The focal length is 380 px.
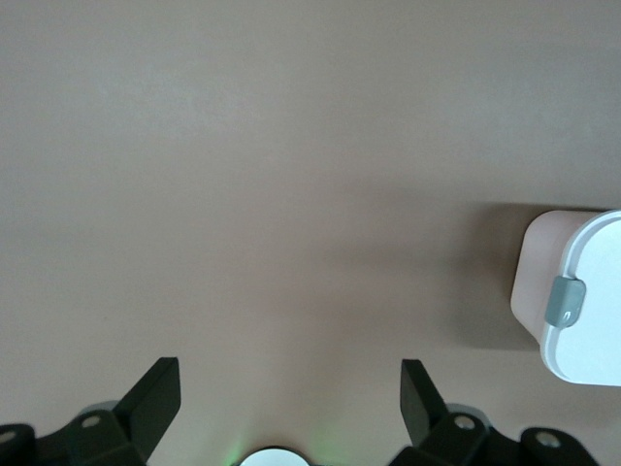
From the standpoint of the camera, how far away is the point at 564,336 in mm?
479

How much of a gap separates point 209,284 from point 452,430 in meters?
0.553

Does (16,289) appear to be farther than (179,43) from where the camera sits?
Yes

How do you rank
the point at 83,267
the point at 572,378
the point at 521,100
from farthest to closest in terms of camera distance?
the point at 83,267 > the point at 521,100 > the point at 572,378

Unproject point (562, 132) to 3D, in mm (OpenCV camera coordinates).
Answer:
(378, -159, 567)

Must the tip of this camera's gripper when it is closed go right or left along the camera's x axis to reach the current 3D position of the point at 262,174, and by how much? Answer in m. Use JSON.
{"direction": "left", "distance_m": 0.067}

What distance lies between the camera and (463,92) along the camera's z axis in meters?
0.549

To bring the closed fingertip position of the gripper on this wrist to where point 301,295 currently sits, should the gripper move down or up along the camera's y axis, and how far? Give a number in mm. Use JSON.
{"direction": "down", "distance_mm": 34}

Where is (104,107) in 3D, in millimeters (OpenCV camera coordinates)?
(-303, -188, 541)

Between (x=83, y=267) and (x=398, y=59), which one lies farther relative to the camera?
(x=83, y=267)

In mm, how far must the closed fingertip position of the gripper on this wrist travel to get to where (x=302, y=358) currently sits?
509

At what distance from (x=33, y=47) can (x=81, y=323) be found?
1.385 ft

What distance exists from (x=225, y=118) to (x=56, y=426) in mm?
626

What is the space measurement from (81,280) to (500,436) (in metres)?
0.659

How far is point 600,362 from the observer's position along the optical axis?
0.494 m

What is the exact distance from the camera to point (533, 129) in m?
0.564

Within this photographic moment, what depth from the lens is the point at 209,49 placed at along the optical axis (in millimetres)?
525

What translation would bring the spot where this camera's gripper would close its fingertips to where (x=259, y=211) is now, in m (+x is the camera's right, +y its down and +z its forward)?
(-0.073, -0.103, 0.420)

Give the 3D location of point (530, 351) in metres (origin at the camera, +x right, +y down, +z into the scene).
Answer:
(0.383, 0.203, 0.660)

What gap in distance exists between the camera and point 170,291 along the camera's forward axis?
61.4 cm

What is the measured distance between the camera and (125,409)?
0.116 metres

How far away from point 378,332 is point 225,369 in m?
0.273

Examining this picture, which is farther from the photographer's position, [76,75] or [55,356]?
[55,356]

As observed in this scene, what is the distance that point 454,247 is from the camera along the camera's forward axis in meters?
0.608

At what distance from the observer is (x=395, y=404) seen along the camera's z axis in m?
0.679

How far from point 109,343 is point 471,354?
24.62 inches

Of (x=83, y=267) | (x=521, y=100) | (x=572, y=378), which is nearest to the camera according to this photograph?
(x=572, y=378)
